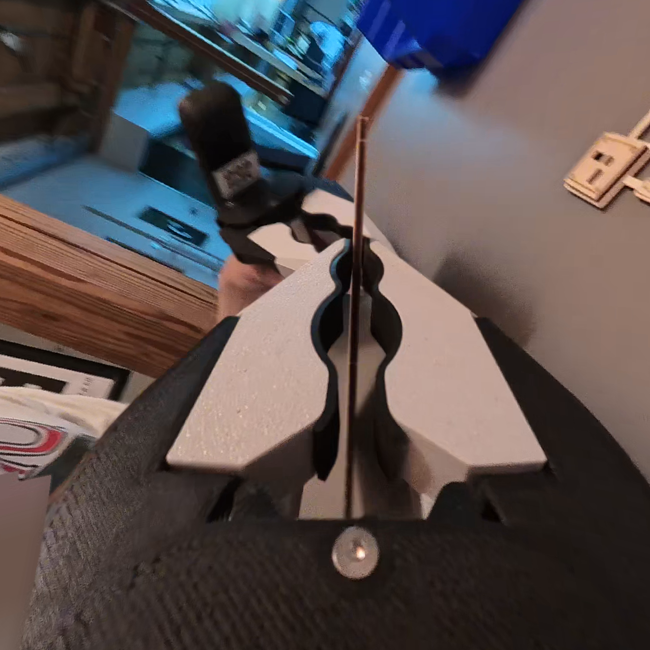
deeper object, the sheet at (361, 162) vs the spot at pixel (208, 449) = the sheet at (361, 162)
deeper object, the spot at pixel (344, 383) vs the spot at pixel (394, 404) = the spot at pixel (344, 383)
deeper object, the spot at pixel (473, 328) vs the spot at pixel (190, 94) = the spot at pixel (190, 94)
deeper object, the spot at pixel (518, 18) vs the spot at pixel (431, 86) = the spot at pixel (431, 86)
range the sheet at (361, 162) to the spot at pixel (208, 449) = 13.0 cm
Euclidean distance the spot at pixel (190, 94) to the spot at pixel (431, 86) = 27.3 cm
